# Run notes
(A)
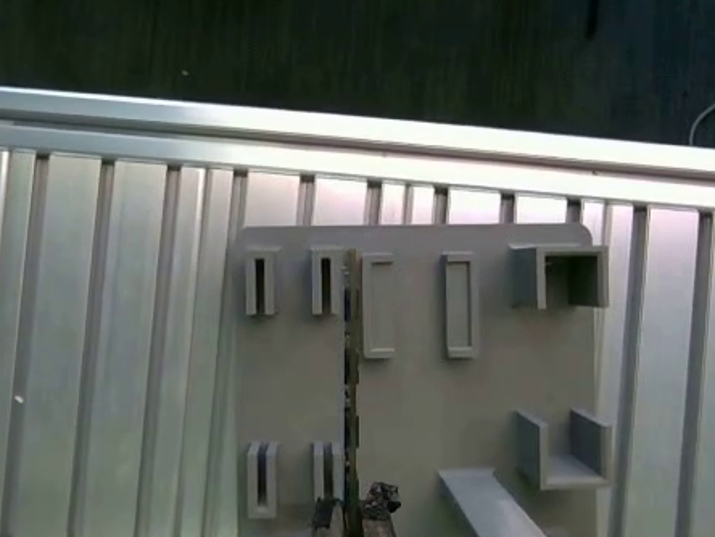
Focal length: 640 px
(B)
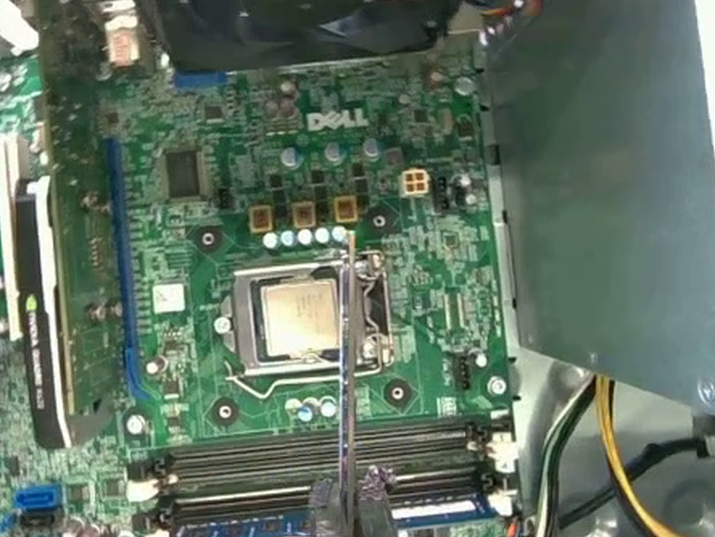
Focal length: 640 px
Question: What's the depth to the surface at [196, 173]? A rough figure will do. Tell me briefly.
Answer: It's 11 in away.

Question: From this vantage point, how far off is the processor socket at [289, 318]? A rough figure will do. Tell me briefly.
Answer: Estimated at 11 in.

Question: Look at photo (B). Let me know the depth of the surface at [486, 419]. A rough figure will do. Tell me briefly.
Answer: 11 in from the camera.

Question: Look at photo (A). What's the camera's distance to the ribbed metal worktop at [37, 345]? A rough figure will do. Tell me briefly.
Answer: Roughly 14 in.

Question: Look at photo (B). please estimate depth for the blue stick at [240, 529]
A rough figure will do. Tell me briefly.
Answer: Estimated at 10 in.

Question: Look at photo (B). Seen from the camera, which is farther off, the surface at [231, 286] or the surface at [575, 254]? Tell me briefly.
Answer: The more distant is the surface at [231, 286].

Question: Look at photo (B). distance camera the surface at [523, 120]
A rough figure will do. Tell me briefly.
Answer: Roughly 10 in.

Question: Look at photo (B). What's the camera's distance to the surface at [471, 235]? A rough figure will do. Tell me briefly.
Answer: The depth is 11 in.

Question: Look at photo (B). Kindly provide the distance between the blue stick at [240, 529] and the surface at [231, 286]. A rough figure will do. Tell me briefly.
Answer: Around 4 in, point to point.

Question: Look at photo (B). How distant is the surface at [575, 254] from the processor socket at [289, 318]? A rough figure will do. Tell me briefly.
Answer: I'd say 5 in.

